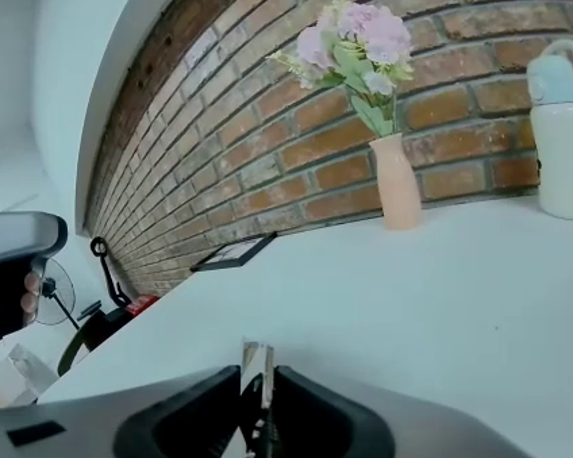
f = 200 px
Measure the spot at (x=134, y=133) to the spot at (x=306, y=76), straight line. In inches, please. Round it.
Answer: 29 inches
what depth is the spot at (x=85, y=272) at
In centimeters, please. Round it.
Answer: 156 centimeters
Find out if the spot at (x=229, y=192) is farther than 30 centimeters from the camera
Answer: yes
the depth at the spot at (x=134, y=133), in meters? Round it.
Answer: 0.62 meters
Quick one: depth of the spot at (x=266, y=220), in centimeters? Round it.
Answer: 50 centimeters
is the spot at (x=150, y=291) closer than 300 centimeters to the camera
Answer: yes
